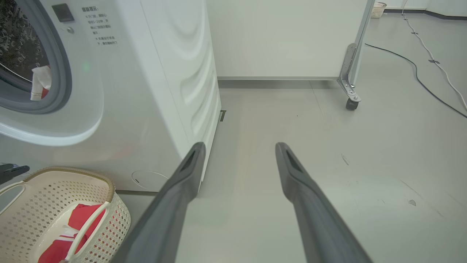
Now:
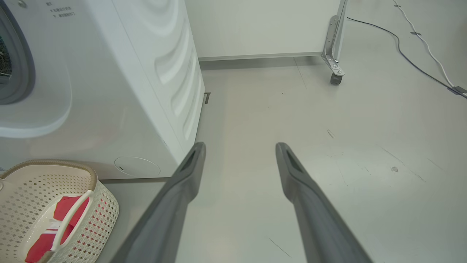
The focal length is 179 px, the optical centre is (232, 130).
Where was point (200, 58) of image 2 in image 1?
[219, 77]
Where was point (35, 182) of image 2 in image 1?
[54, 188]
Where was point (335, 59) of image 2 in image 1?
[351, 84]
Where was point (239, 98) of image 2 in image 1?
[254, 117]
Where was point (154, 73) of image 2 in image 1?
[179, 95]
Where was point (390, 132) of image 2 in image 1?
[408, 163]
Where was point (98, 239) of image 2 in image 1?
[108, 251]
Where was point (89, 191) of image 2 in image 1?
[106, 203]
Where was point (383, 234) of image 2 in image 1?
out of view
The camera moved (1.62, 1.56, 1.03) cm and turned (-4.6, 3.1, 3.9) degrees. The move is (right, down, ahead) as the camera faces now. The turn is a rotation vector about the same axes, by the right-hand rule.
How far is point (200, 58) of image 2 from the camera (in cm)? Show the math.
Match in image 1: (219, 77)
Lens distortion: small
Without the rotation = (219, 77) rotated by (4.6, -3.1, -3.9) degrees = (205, 62)
Parallax in x = 205 − 200 = 5 px, too small to triangulate
Depth ≈ 86.6 cm
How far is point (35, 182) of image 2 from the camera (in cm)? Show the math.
Match in image 1: (54, 188)
Lens distortion: too large to triangulate
Depth ≈ 43.3 cm
